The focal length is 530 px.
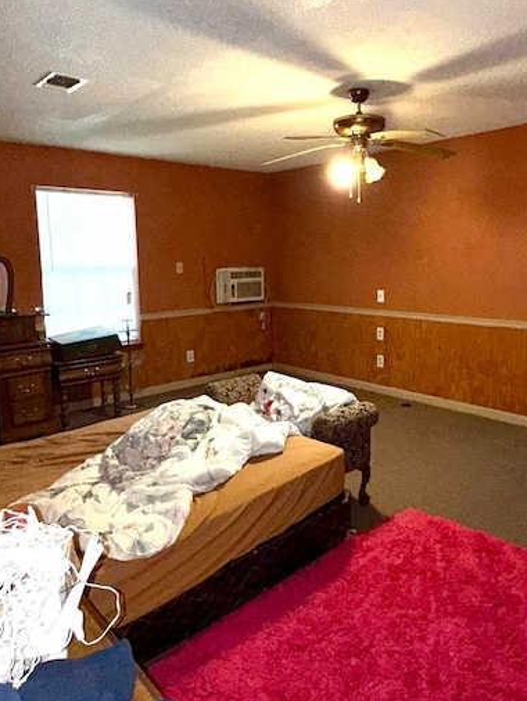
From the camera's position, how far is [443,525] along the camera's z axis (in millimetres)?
2761

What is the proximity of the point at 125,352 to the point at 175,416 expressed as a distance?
2.75 metres

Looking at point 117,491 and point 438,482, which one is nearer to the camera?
point 117,491

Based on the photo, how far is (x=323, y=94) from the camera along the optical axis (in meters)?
3.14

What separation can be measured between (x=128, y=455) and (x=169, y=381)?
10.5 feet

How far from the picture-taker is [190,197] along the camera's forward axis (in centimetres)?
545

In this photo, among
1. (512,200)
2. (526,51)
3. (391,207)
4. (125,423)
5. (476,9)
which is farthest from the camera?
(391,207)

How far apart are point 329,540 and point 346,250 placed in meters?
3.42

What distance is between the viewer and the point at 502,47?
2.35 meters

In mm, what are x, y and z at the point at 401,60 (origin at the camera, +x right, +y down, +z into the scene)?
(699, -1465, 2539)

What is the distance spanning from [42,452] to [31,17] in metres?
1.91

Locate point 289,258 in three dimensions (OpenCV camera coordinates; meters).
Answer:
(0.32, -1.06, 6.00)

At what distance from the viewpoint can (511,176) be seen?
3.93 metres

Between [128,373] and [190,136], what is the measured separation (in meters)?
2.19

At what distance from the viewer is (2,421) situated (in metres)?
4.11

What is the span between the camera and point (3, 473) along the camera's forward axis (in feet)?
8.24

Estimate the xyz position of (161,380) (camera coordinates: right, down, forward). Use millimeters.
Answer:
(-1002, 284, 5567)

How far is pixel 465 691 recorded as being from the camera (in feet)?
5.88

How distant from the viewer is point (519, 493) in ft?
10.0

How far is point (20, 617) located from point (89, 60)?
2.52 m

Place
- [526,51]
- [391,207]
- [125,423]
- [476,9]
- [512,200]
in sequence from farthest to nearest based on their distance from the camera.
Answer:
[391,207]
[512,200]
[125,423]
[526,51]
[476,9]

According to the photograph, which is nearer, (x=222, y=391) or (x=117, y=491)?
(x=117, y=491)

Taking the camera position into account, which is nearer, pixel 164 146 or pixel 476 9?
pixel 476 9
